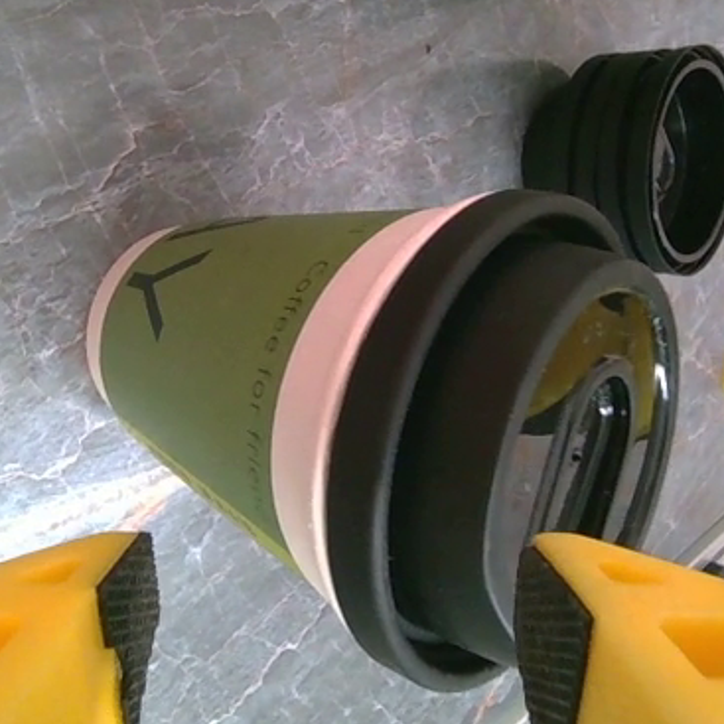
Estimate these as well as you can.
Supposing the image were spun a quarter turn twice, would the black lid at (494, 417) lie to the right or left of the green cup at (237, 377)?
Left
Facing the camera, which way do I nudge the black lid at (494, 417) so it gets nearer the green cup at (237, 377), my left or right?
Right
